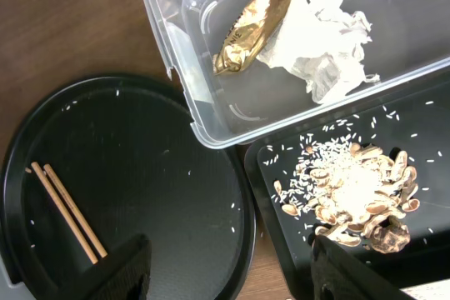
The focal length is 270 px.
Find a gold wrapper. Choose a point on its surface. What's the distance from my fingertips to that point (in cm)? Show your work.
Where the fingertips would meet: pixel (228, 248), depth ≈ 9.5 cm
Gold wrapper: pixel (262, 16), depth ≈ 28.5 cm
Ahead = object depth - fingertip depth = 28.5 - 9.5 = 19.0 cm
Right of the fingertips ≈ 3.5 cm
Down from the fingertips ≈ -17.6 cm
Total distance = sqrt(ahead^2 + right^2 + down^2) = sqrt(19.0^2 + 3.5^2 + (-17.6)^2) = 26.1 cm
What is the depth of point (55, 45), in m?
0.374
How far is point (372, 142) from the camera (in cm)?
29.5
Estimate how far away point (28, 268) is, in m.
0.387
